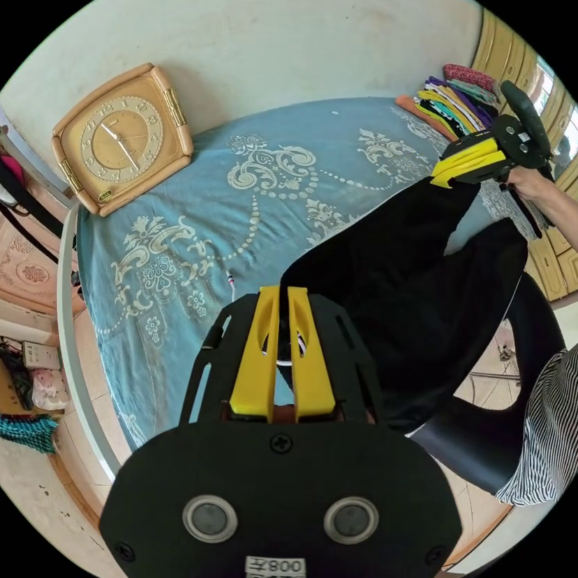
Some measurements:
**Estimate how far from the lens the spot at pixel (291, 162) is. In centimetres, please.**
53.3

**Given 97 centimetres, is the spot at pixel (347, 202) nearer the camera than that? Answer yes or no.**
yes

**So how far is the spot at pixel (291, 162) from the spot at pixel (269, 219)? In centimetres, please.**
22.9

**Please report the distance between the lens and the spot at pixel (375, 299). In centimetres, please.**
39.5

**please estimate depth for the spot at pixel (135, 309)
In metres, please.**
0.395

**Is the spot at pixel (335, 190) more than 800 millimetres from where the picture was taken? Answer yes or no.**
no

